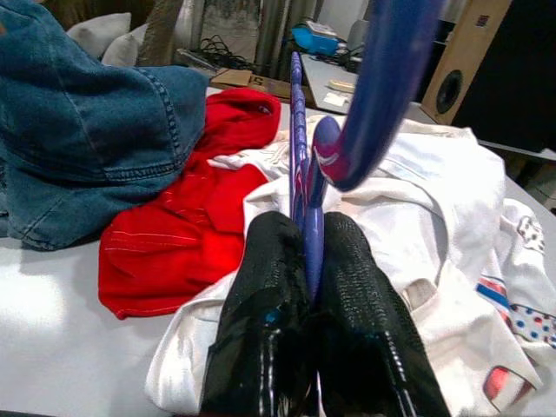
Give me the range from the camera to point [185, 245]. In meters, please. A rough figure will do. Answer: Roughly 0.26 meters.
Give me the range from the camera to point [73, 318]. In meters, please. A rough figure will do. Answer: Roughly 0.24 meters.
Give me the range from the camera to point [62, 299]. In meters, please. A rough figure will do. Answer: Roughly 0.25 meters.
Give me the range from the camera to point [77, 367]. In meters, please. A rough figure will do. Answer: Roughly 0.22 meters.
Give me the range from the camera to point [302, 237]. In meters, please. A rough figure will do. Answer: Roughly 0.08 meters.
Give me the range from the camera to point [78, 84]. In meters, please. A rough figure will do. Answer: Roughly 0.25 meters.
